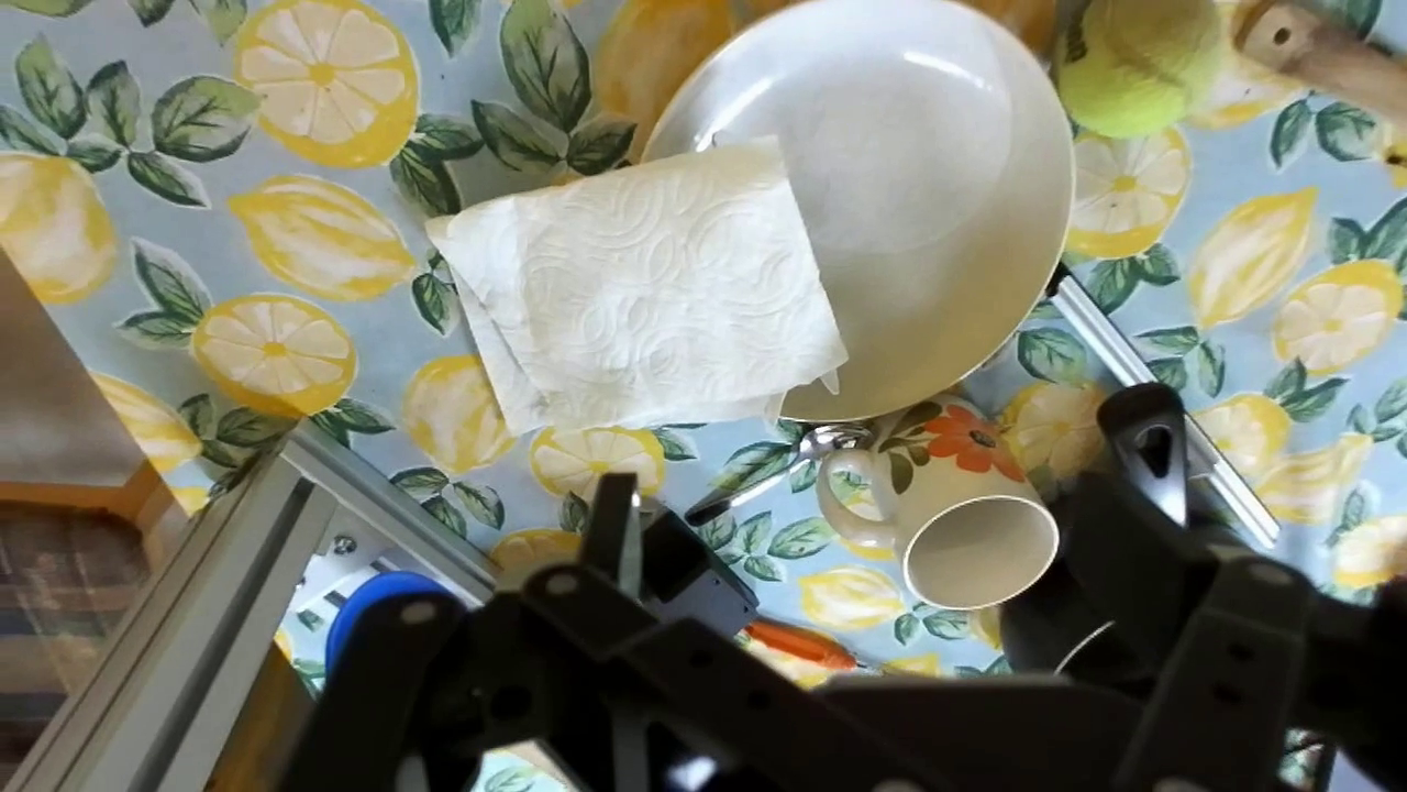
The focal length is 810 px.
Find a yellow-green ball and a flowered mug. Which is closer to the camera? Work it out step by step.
Yellow-green ball: at (1140, 45), depth ≈ 35.3 cm
Flowered mug: at (945, 504), depth ≈ 40.7 cm
Depths: 35.3 < 40.7
Closer: yellow-green ball
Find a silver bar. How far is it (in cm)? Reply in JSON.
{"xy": [1209, 465], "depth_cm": 51.5}
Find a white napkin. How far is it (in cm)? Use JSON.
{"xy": [686, 232], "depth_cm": 37.2}
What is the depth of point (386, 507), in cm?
47.1
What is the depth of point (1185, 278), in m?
0.455
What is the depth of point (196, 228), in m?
0.394
